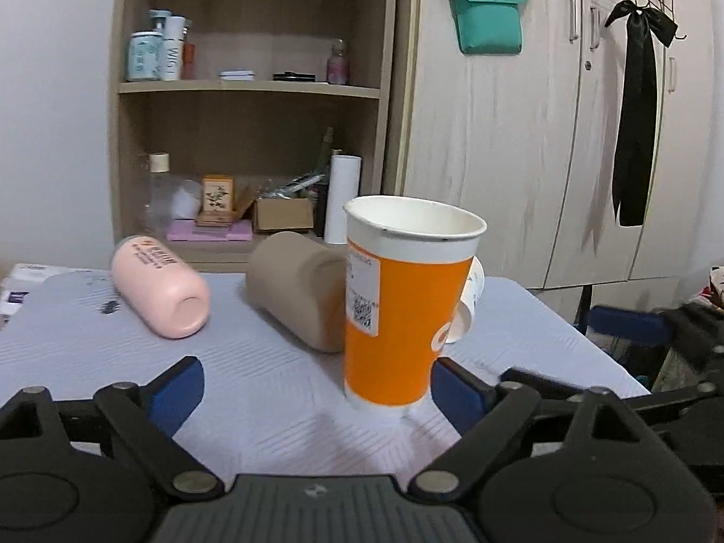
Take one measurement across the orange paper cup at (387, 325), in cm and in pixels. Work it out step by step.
Actual size ~ 14.2 cm
Edge pixels: (368, 405), (420, 199)
Size in pixels = sqrt((420 - 368)**2 + (405 - 199)**2) = 212 px
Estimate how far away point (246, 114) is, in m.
0.92
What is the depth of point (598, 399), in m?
0.08
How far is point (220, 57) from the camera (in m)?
0.86
